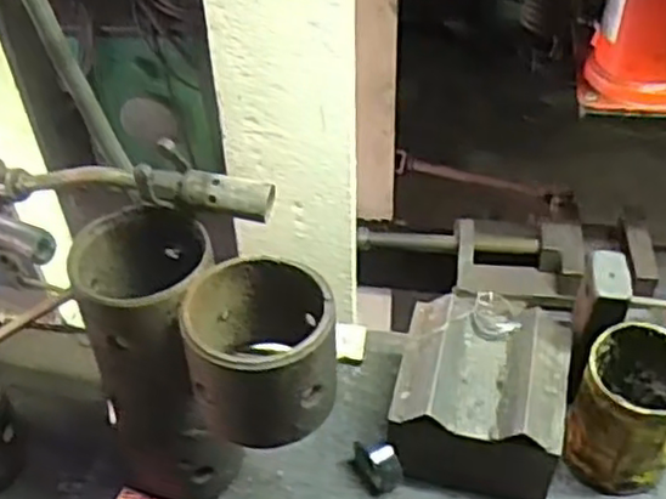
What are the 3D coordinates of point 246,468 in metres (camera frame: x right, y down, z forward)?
(-0.069, 0.174, 0.652)

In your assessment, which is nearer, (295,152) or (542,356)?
(542,356)

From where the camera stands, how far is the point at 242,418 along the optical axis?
481 mm

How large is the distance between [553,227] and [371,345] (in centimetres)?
34.8

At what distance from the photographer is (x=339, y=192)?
808 mm

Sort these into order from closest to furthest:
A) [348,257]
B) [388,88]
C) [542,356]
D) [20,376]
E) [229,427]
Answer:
[229,427] < [542,356] < [20,376] < [348,257] < [388,88]

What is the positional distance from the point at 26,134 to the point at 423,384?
0.352m

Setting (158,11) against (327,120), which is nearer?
(327,120)

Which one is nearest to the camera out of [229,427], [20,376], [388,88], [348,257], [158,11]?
[229,427]

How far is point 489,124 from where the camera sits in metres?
2.399

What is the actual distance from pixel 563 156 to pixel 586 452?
167.4 cm

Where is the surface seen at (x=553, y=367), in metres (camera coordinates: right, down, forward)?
(0.160, 0.086, 0.616)

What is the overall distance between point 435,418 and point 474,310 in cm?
10.6

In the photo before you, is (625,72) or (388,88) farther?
(388,88)

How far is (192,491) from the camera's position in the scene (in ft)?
1.994

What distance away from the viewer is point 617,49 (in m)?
0.801

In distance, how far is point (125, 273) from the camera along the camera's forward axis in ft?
1.817

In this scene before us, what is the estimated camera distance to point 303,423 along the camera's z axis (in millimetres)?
489

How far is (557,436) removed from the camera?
0.580 metres

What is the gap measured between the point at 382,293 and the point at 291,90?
59.0 cm

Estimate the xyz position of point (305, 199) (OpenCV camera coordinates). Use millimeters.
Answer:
(-28, -50, 832)

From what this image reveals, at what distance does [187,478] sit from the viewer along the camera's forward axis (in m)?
0.604

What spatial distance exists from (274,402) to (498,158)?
2.014 meters
